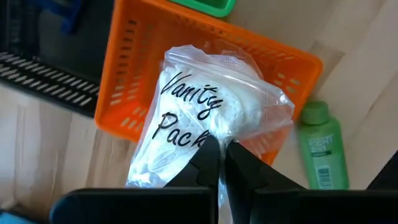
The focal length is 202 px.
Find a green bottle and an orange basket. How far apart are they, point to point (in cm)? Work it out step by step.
Green bottle: at (320, 146), depth: about 19.5 cm
Orange basket: at (130, 74), depth: about 18.3 cm
Offset across the image: about 19.3 cm
Depth offset = 19.5 - 18.3 = 1.2 cm
Straight-line distance = sqrt(offset across the image^2 + depth offset^2) = sqrt(19.3^2 + 1.2^2) = 19.3 cm
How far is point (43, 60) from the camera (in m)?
0.212
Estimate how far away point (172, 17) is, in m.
0.159
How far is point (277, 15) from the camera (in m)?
0.184
